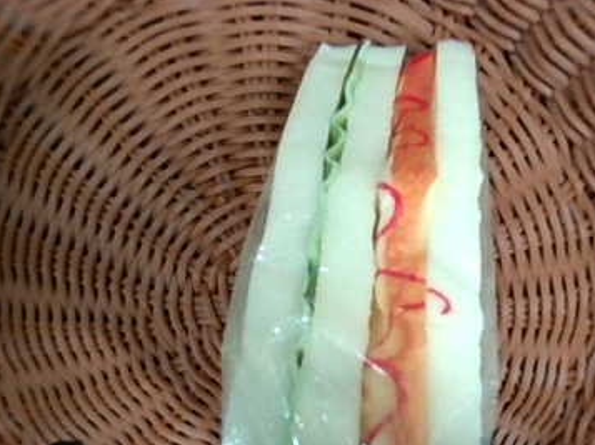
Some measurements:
[request] Which object, the basket at (54, 169) or point (489, 402), has more distance to the camera?
[reply] the basket at (54, 169)
[request] Which object, point (57, 52) or point (434, 260), has more distance to the camera?
[reply] point (57, 52)
[request] Which object, point (555, 10) or the sandwich at (364, 354), has more distance to the camera?
[reply] point (555, 10)
